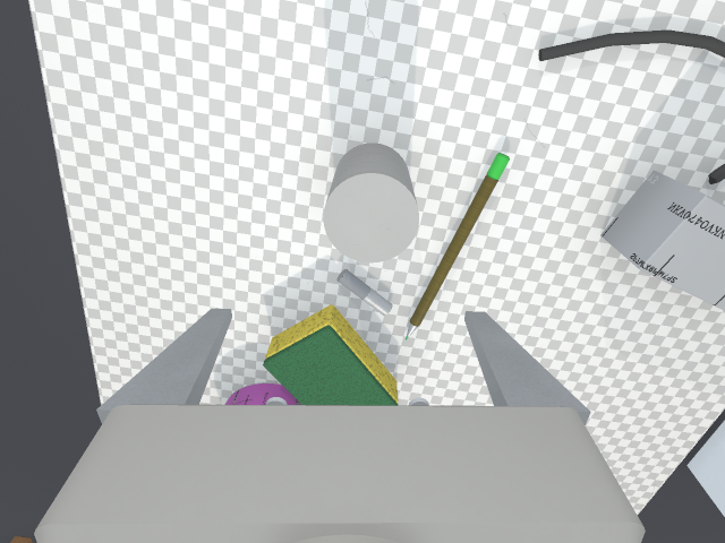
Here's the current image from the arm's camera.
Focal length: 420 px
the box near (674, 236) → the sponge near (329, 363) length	22.1 cm
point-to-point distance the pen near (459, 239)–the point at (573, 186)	7.7 cm
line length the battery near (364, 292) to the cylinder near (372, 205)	10.1 cm
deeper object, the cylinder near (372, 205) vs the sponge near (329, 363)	The sponge
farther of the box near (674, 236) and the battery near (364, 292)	The battery
